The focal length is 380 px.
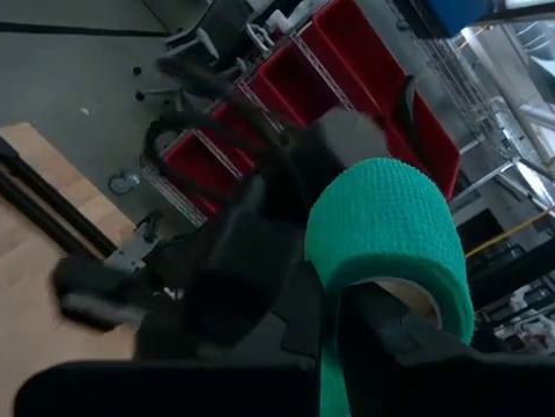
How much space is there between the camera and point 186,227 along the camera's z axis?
2.18 metres

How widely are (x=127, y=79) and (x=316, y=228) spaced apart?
315.1 cm

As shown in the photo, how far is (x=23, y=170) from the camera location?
0.67 meters

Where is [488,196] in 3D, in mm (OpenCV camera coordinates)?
(2464, -141, 4249)

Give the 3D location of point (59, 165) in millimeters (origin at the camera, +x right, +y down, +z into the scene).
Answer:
(-440, -88, 770)

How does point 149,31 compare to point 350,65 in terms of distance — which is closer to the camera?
point 350,65

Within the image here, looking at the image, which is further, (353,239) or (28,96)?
(28,96)

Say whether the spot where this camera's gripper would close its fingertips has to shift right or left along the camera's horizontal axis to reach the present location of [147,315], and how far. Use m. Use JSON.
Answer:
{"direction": "left", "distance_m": 0.085}

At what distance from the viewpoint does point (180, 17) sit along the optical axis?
158.68 inches

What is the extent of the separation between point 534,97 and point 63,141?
4.25m

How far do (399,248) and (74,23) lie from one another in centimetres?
335.2

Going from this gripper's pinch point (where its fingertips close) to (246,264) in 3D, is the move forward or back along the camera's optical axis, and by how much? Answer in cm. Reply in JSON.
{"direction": "forward", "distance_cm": 7.3}

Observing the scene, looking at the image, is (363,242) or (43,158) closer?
(363,242)

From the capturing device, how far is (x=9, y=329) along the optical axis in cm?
52.1

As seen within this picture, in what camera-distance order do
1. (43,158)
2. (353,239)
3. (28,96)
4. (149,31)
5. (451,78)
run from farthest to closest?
(149,31) → (451,78) → (28,96) → (43,158) → (353,239)

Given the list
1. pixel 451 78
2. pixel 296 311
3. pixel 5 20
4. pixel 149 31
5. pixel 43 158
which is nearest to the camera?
pixel 296 311

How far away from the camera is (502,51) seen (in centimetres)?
362.4

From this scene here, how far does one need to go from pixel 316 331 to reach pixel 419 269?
3.5 cm

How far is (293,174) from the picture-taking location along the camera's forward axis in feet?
0.73

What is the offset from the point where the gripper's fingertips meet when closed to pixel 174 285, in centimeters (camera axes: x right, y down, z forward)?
(-20.0, 11.9, 57.0)

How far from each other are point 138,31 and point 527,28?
349.9 cm

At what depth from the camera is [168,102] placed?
10.102 feet

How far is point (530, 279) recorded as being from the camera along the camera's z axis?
1.888 feet

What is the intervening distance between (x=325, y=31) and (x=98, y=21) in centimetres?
211.7

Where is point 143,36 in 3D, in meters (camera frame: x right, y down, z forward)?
(-1.296, -1.672, 3.687)

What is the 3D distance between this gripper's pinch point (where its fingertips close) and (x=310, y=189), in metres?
0.11

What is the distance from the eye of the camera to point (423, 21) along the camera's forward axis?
1570mm
